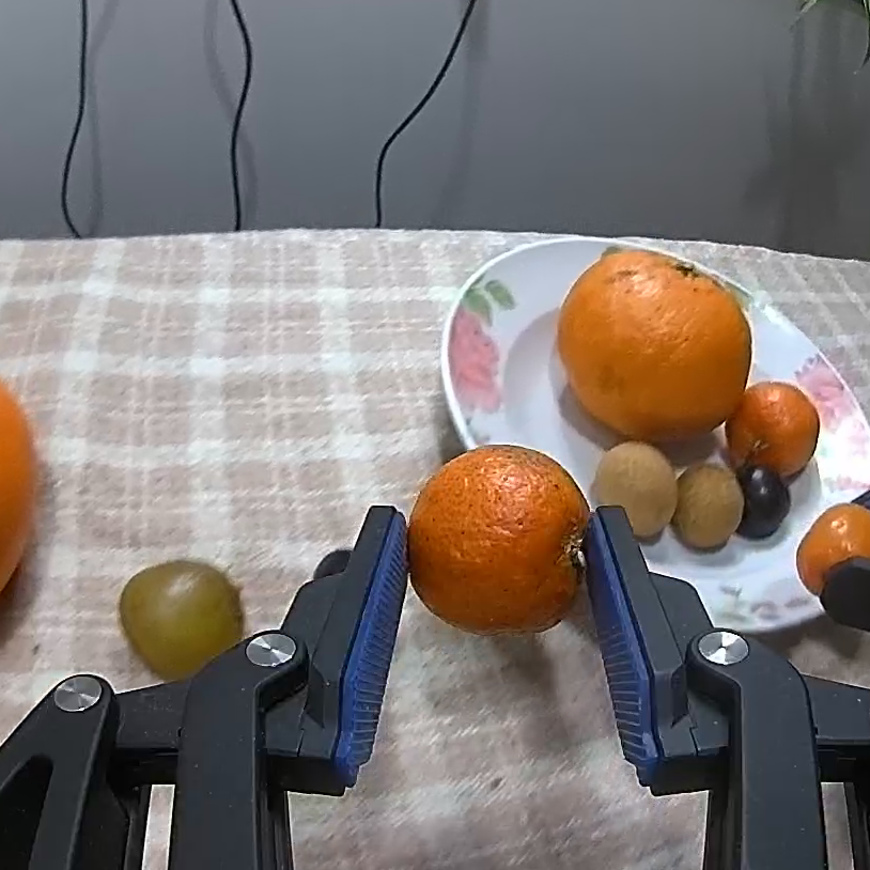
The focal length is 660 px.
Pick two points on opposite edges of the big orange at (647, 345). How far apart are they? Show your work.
Actual span ~ 6.9 cm
Endpoints: (557, 345), (750, 345)
Apparent span = 750 - 557 = 193 px
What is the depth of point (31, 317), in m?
0.21
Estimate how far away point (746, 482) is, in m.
0.22
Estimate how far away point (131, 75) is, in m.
0.36
